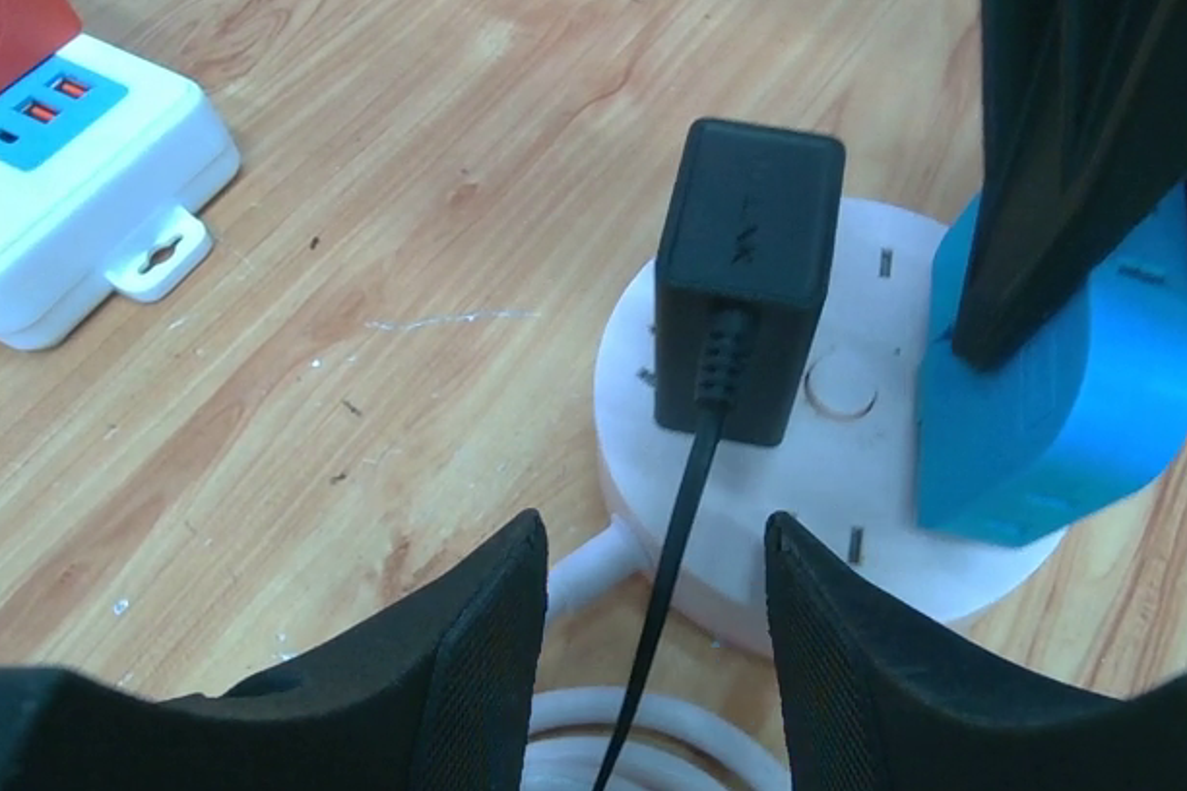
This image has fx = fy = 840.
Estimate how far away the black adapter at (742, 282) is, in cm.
12.4
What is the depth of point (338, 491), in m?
0.192
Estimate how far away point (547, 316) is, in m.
0.215
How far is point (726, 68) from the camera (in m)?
0.258
